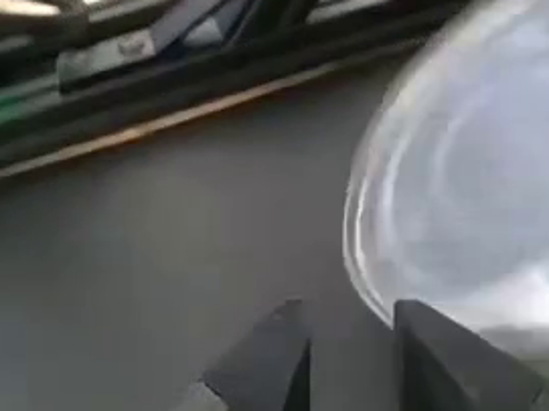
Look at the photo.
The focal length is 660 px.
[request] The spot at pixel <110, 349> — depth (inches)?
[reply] 6.8 in
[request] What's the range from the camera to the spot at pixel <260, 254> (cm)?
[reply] 18.5 cm
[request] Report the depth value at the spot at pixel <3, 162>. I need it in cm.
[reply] 23.4 cm
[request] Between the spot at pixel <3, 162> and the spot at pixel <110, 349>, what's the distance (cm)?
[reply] 9.7 cm
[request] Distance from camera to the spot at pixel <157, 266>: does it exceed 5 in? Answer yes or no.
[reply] Yes
